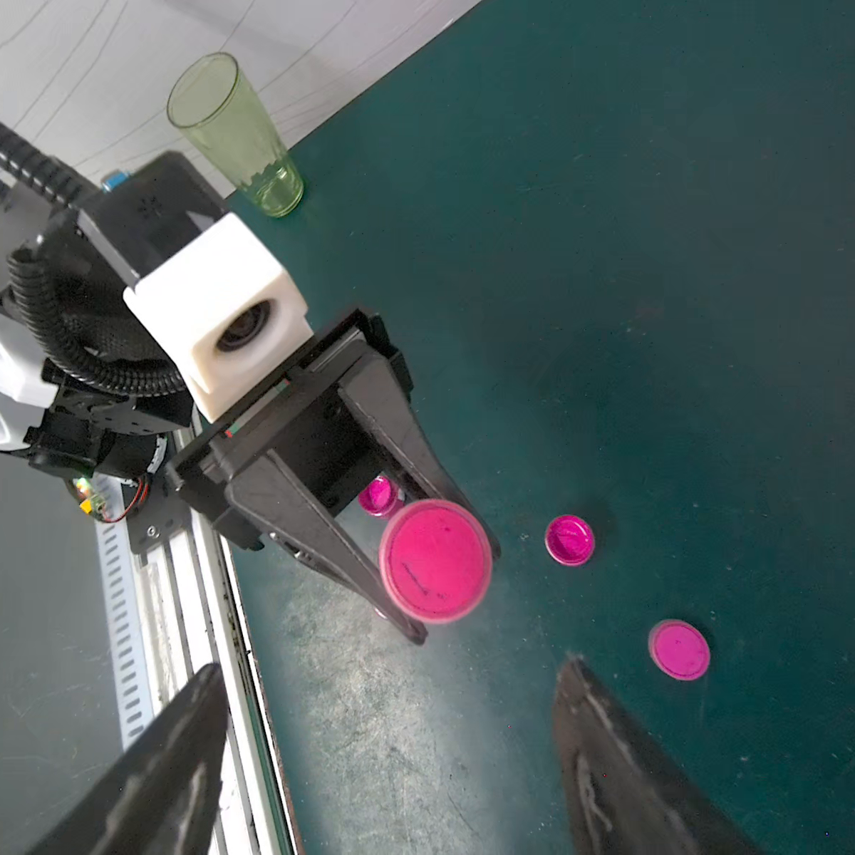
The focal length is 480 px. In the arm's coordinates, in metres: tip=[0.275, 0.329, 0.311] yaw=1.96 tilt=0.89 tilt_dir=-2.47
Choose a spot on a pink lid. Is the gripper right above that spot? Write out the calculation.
Pink lid: at (436, 550)
Where the gripper would land: (512, 643)
Gap right in the image ~ 0.004 m
Gap up in the image ~ 0.030 m
Image right, in the arm's axes = (cos(yaw), sin(yaw)) = (cos(1.96), sin(1.96)) = (-0.379, 0.925)
Image up, in the arm's axes = (-sin(yaw), cos(yaw)) = (-0.925, -0.379)
Move = gap right * image right + gap up * image up = 0.004 * (-0.379, 0.925) + 0.030 * (-0.925, -0.379) = (-0.029, -0.008) m
New position = tip + move = (0.275, 0.329) + (-0.029, -0.008) = (0.246, 0.321) m
Distance to move = sqrt((-0.029)**2 + (-0.008)**2) = 0.030 m
Lined up (within 0.02 m)? 0.030 >= 0.02, so no
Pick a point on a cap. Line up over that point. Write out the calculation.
Cap: at (569, 539)
Where the gripper would land: (512, 643)
Gap right in the image ~ 0.048 m
Gap up in the image ~ 0.067 m
Image right, in the arm's axes = (cos(yaw), sin(yaw)) = (cos(1.96), sin(1.96)) = (-0.379, 0.925)
Image up, in the arm's axes = (-sin(yaw), cos(yaw)) = (-0.925, -0.379)
Move = gap right * image right + gap up * image up = 0.048 * (-0.379, 0.925) + 0.067 * (-0.925, -0.379) = (-0.080, 0.019) m
New position = tip + move = (0.275, 0.329) + (-0.080, 0.019) = (0.195, 0.348) m
Distance to move = sqrt((-0.080)**2 + 0.019**2) = 0.082 m
Lined up before the move (within 0.02 m)? 0.082 >= 0.02, so no
